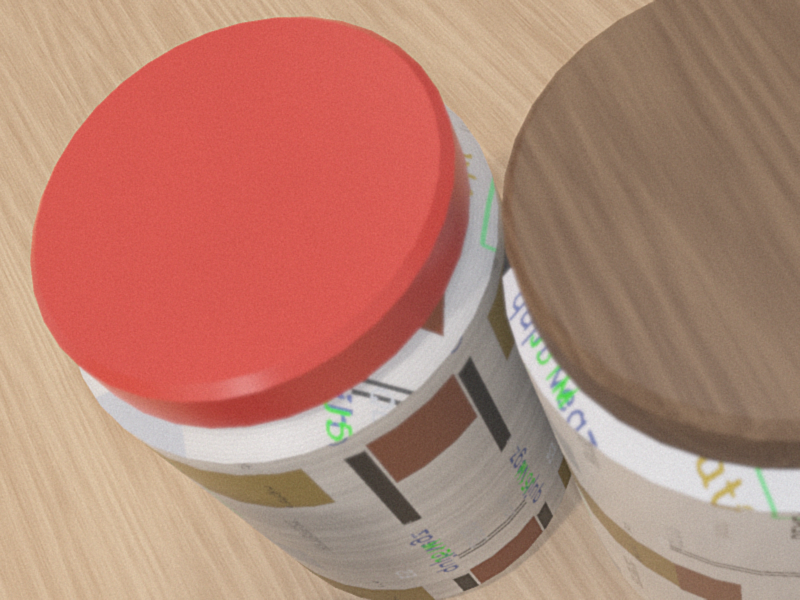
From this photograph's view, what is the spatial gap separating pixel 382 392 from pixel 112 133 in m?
0.069

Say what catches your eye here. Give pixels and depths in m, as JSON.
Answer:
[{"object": "jar", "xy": [305, 303], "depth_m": 0.169}]

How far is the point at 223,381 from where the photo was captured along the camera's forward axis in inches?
6.54

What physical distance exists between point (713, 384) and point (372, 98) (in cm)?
7.6

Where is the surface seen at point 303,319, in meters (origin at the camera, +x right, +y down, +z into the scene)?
(-0.015, 0.003, 0.167)

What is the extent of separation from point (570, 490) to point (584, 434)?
0.110 metres

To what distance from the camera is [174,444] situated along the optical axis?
0.185m

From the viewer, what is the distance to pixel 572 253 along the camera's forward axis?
0.514 feet

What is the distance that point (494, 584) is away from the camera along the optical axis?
26.4 cm

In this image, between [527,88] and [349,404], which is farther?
[527,88]

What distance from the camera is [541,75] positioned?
1.093 ft

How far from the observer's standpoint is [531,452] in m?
0.232

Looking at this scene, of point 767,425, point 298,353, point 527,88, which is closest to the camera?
point 767,425

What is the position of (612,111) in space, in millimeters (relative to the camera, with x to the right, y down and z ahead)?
(32, -28, 166)

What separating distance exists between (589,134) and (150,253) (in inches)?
2.88

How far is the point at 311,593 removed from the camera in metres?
0.276

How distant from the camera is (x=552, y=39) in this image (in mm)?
339

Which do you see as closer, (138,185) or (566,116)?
(566,116)
